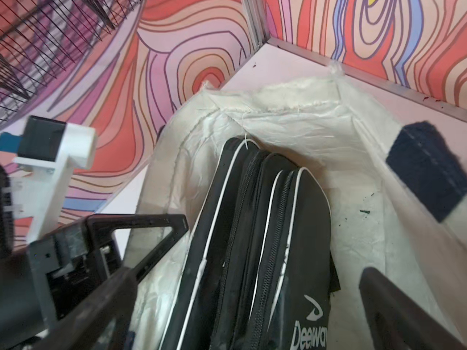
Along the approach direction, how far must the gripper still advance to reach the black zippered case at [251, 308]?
60 mm.
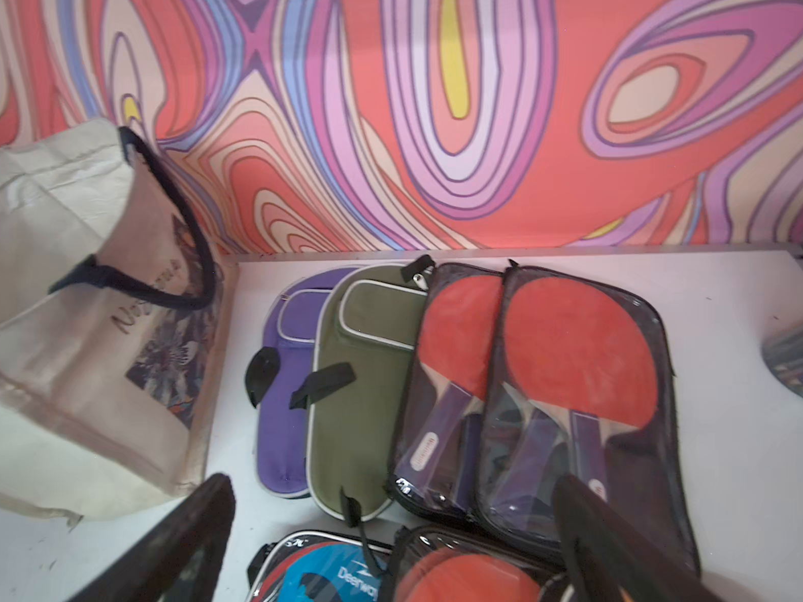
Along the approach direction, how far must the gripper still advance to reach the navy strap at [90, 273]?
156 mm.
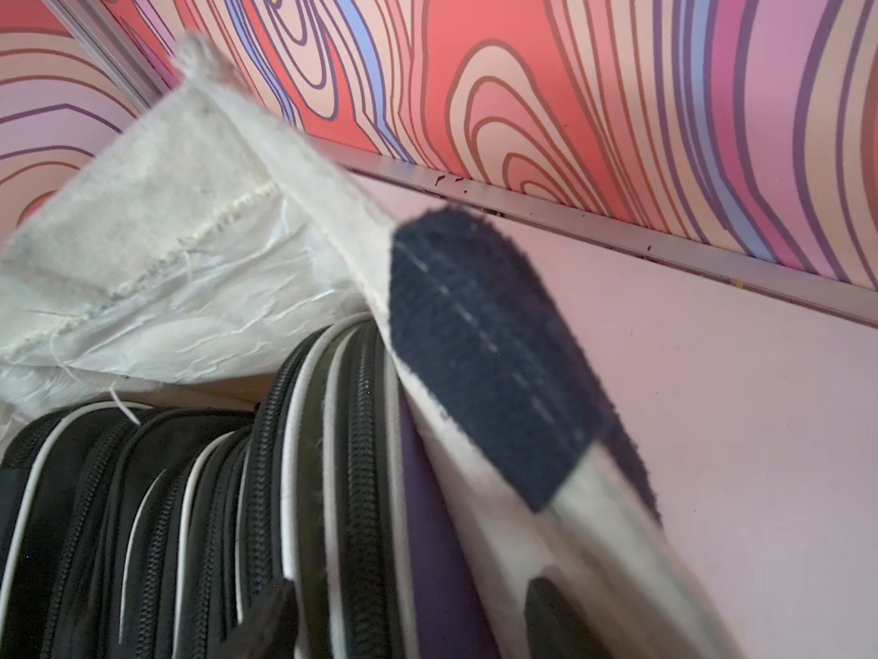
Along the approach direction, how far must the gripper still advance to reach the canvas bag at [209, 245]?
68 mm.
